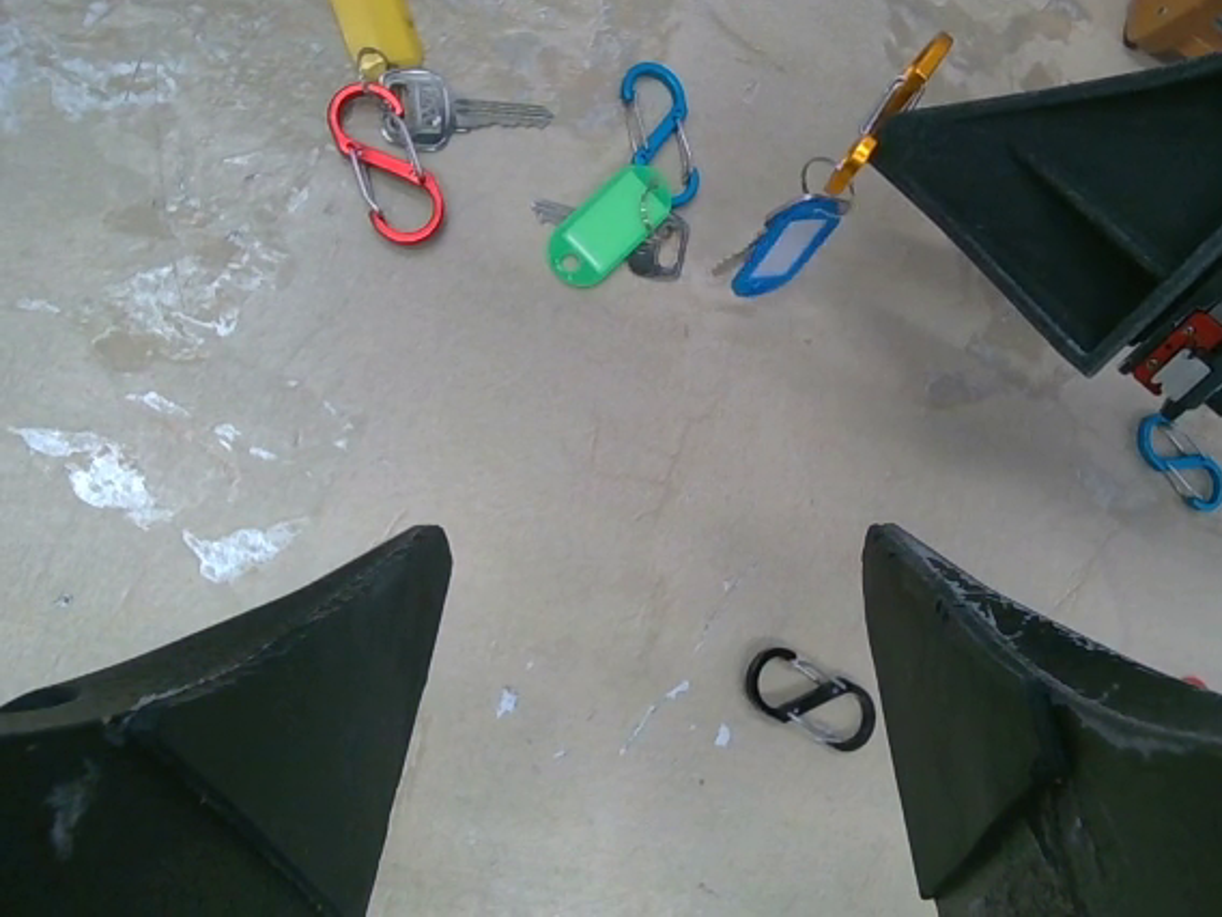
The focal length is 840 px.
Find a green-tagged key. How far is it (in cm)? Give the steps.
Location: (590, 244)
Opposite edges: (558, 276), (660, 174)
Apparent span = √((660 - 558)² + (276 - 174)²) = 144 px
Real span ≈ 4.9 cm
Distance = focal length × real span / apparent span = 840 × 4.9 / 144 = 28.6 cm
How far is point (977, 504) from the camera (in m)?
0.318
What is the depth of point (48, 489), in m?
0.216
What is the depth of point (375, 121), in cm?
25.5
